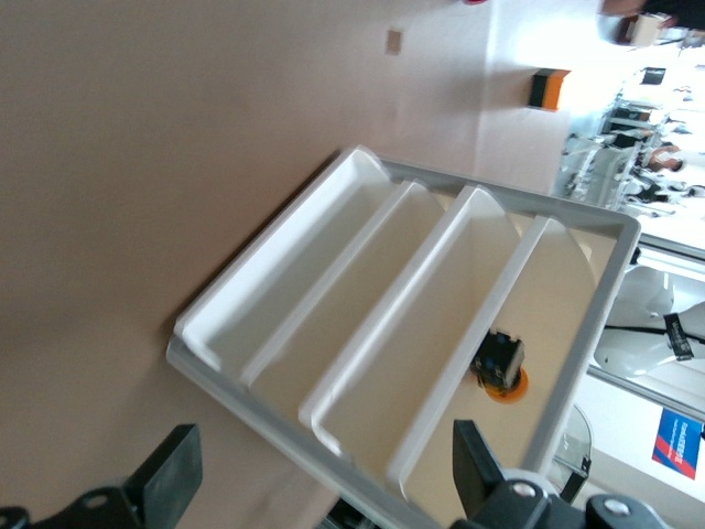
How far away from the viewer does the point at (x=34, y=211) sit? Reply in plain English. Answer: Along the camera's viewing axis, the point at (x=34, y=211) is 0.248 metres out.
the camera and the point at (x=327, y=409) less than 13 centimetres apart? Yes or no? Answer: No
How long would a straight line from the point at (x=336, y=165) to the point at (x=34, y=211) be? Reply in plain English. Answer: The vector from the point at (x=336, y=165) to the point at (x=34, y=211) has a length of 0.257 metres.
